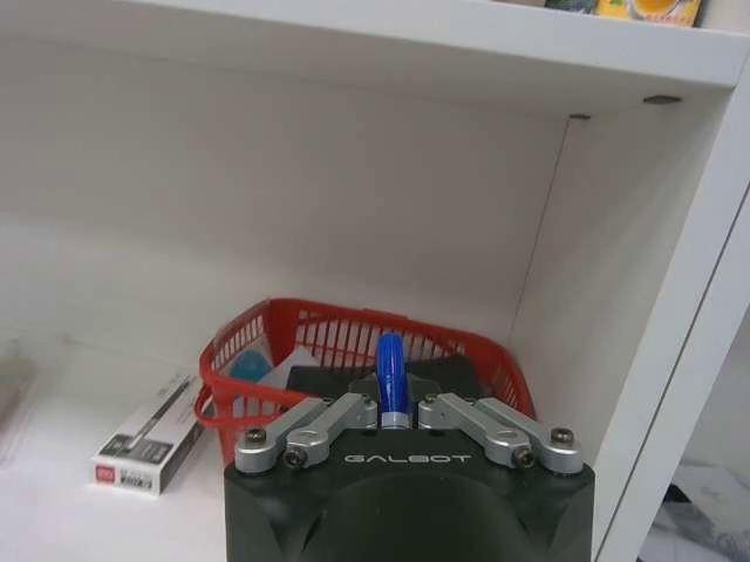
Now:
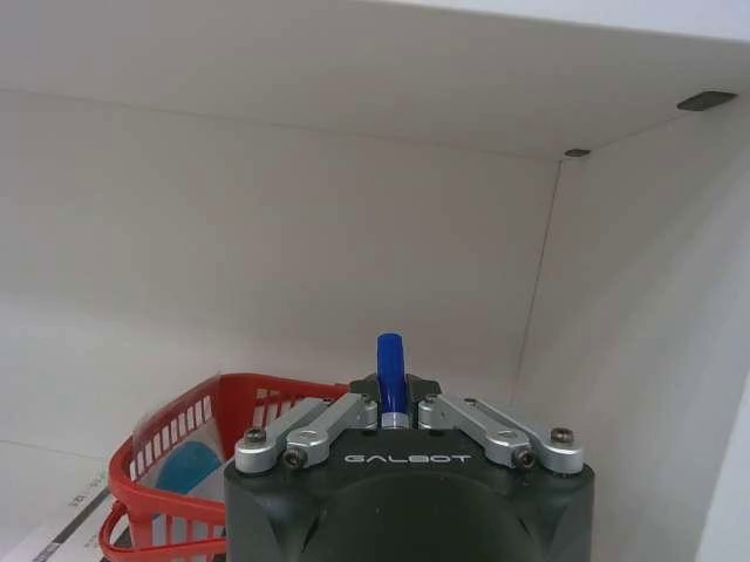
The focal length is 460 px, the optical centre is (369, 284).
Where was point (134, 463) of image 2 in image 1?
[213, 361]
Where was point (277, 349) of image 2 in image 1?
[315, 279]
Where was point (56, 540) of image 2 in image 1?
[154, 417]
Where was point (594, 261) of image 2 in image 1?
[581, 215]
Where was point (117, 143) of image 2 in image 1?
[179, 97]
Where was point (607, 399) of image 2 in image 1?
[575, 325]
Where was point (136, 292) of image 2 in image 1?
[197, 227]
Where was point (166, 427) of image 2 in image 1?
[233, 338]
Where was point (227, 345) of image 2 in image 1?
[274, 275]
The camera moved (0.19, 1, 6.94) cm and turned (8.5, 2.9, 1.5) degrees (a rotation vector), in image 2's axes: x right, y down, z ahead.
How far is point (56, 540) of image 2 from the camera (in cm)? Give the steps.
Same point in image 1: (154, 417)
Lens distortion: small
With the camera's turn undone = (154, 417) rotated by (-8.5, -2.9, -1.5) degrees = (116, 506)
Parallax in x = 116 - 56 = 60 px
Pixels from centre = 116 - 369 = -253 px
Depth = (focal length * move right - pixels from centre * move ahead) / parallax = (460 * 0.19 - (-253) * 6.94) / 60 = (87.4 - (-1755.82)) / 60 = 1843.22 / 60 = 30.7 cm
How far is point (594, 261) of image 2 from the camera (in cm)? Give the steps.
Same point in image 1: (581, 215)
Lens distortion: small
With the camera's turn undone = (581, 215) rotated by (-8.5, -2.9, -1.5) degrees = (550, 279)
Parallax in x = 550 - 594 = -44 px
Pixels from centre = 550 - 369 = 181 px
Depth = (focal length * move right - pixels from centre * move ahead) / parallax = (460 * 0.19 - 181 * 6.94) / (-44) = (87.4 - 1256.14) / (-44) = -1168.74 / (-44) = 26.6 cm
